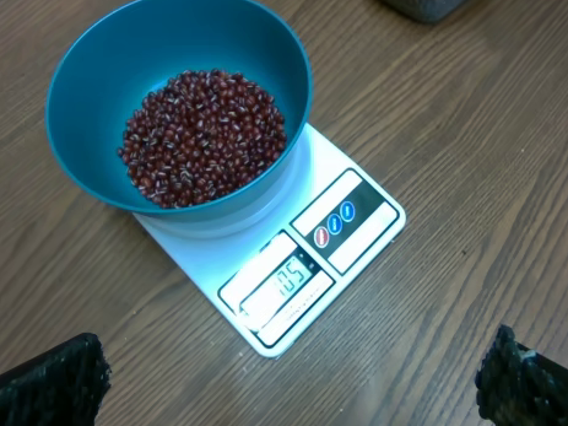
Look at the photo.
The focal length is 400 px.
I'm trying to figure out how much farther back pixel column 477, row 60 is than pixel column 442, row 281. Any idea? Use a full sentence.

From the camera, pixel column 477, row 60 is more distant than pixel column 442, row 281 by 7.2 centimetres.

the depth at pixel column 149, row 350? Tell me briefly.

The depth of pixel column 149, row 350 is 29.4 centimetres.

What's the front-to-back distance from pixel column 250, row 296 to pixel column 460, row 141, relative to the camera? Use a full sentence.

Pixel column 460, row 141 is more remote from the camera than pixel column 250, row 296 by 5.3 centimetres.

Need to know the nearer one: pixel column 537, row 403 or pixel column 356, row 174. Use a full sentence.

In this photo, of pixel column 537, row 403 and pixel column 356, row 174, the one closer to the camera is pixel column 537, row 403.

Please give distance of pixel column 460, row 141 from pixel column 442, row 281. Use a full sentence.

The actual distance between pixel column 460, row 141 and pixel column 442, row 281 is close to 12.6 centimetres.

